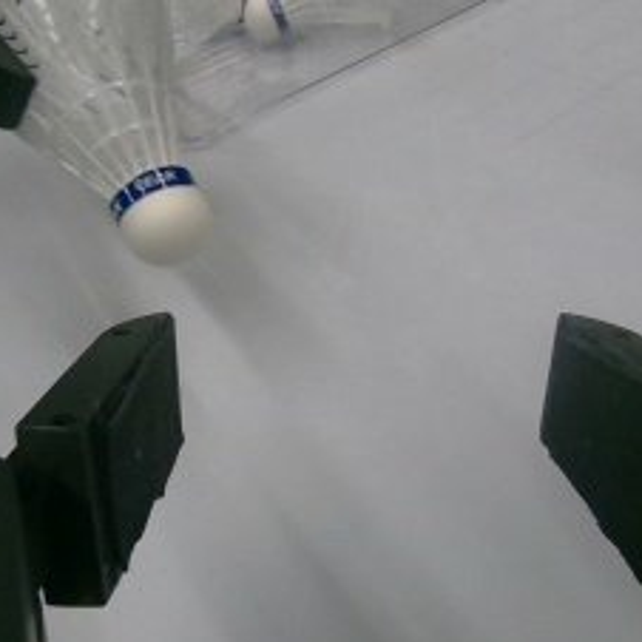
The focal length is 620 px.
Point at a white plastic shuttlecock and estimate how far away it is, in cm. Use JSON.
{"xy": [92, 46], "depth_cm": 16.6}
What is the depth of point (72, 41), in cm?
16.6
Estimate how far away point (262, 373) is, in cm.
20.9
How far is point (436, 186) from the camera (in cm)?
26.3
